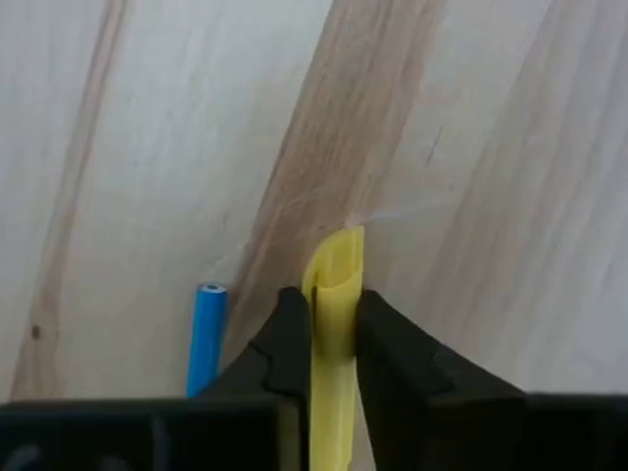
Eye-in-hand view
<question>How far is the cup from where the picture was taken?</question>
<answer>Not in view</answer>
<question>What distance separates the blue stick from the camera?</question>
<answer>9.2 centimeters</answer>
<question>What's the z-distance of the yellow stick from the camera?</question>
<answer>9.3 centimeters</answer>
